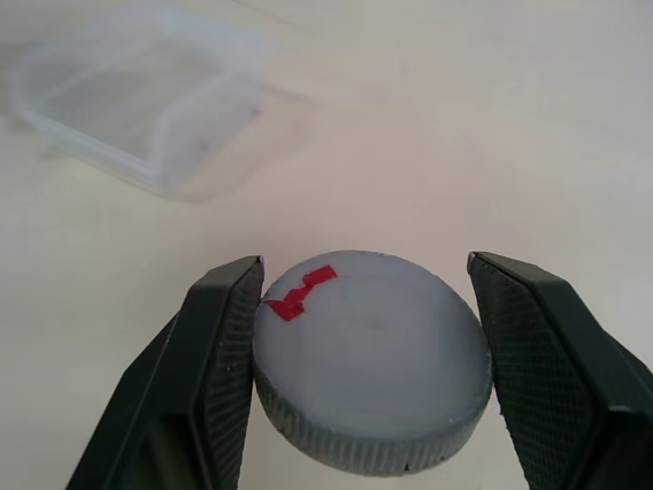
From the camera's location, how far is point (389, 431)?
0.072 metres

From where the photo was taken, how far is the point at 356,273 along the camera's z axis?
3.86 inches

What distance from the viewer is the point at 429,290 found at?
9.6 cm

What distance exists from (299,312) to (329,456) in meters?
0.026

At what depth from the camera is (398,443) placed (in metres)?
0.071

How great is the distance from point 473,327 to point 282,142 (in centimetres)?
19.4

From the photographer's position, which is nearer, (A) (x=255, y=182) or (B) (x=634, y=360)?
(B) (x=634, y=360)

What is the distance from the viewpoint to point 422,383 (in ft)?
0.257

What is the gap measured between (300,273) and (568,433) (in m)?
0.057

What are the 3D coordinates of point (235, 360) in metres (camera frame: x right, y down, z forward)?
(-0.015, 0.019, 0.074)

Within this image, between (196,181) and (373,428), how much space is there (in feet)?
0.624

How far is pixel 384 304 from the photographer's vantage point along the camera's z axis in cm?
9.2

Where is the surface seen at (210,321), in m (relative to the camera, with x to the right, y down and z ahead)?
(-0.018, 0.012, 0.071)

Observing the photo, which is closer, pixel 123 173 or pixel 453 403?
pixel 453 403

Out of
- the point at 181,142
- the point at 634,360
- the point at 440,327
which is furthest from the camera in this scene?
the point at 181,142

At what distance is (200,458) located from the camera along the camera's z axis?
6.1 centimetres

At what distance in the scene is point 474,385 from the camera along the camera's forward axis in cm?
7.9

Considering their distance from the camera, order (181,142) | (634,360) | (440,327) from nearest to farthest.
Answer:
(634,360), (440,327), (181,142)

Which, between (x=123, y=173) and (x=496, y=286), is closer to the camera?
(x=496, y=286)

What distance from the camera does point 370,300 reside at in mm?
92

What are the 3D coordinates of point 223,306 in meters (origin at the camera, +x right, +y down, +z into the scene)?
(-0.017, 0.010, 0.074)

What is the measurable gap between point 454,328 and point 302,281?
32mm

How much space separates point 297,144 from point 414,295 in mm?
183
